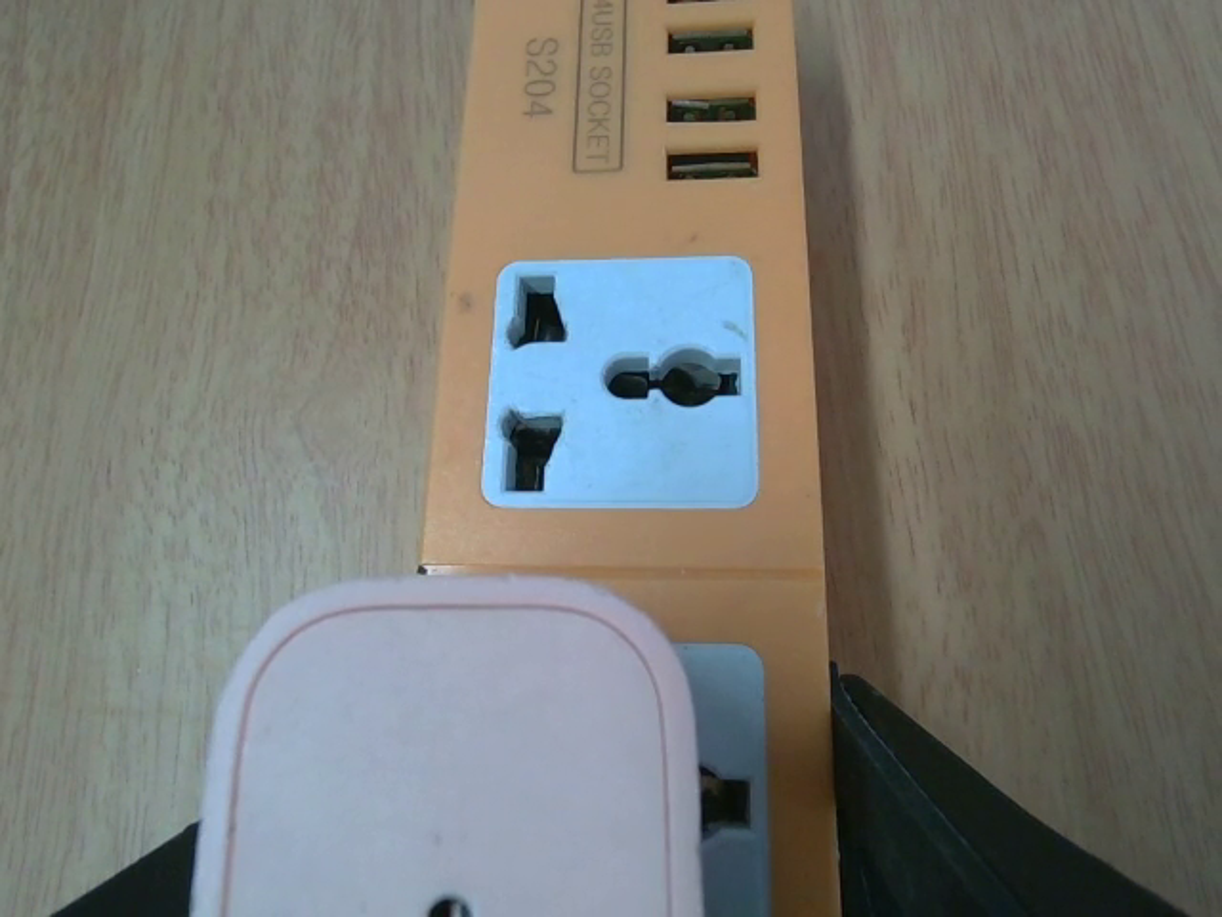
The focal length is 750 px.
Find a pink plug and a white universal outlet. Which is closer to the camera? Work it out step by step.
Pink plug: at (449, 765), depth: about 4.3 cm
White universal outlet: at (621, 383), depth: about 9.7 cm
Compare the depths: 4.3 < 9.7
Answer: pink plug
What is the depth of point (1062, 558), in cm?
11.6
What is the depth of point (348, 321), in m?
0.136
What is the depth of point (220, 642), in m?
0.121
